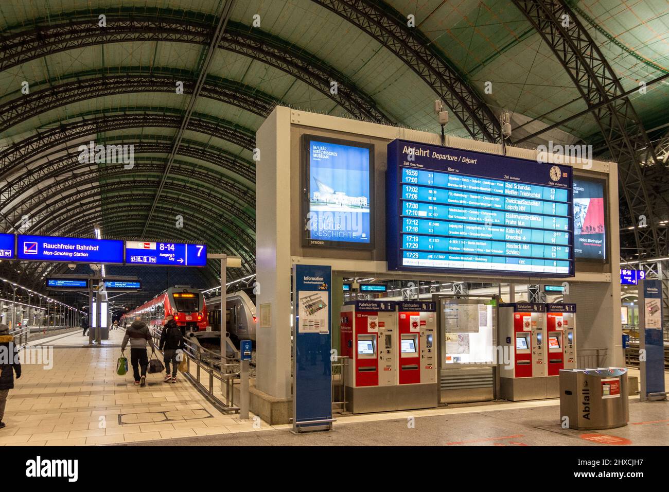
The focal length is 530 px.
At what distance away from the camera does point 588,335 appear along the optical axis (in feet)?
43.6

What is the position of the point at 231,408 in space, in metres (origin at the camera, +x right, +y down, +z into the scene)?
(-1.87, 2.96, 9.60)

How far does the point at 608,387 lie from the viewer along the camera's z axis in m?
8.45

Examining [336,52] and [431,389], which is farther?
[336,52]

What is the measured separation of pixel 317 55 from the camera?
26469 millimetres

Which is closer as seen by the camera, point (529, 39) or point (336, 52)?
point (529, 39)

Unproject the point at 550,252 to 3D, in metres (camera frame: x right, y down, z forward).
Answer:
(4.85, 0.14, 11.80)

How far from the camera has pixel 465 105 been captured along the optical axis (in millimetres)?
23531

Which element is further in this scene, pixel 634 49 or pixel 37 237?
pixel 634 49

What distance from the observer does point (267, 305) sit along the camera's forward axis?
9.52 m

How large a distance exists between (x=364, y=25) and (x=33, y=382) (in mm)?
18103

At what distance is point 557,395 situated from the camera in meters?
11.7

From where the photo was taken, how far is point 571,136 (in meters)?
25.5

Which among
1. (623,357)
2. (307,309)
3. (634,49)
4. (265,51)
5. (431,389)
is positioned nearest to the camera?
(307,309)

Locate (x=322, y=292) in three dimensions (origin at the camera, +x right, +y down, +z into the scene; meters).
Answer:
(-0.20, 0.78, 8.80)

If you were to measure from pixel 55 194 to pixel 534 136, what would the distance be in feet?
115

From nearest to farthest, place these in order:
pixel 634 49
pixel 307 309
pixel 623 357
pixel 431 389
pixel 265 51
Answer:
pixel 307 309, pixel 431 389, pixel 623 357, pixel 634 49, pixel 265 51

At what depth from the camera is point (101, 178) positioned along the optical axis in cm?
4416

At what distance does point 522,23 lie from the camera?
65.0 feet

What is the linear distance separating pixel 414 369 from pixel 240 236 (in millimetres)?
44086

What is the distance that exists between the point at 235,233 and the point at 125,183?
40.8 ft

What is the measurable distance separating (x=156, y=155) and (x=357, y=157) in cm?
3507

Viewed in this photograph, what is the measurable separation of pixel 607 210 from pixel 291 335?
346 inches
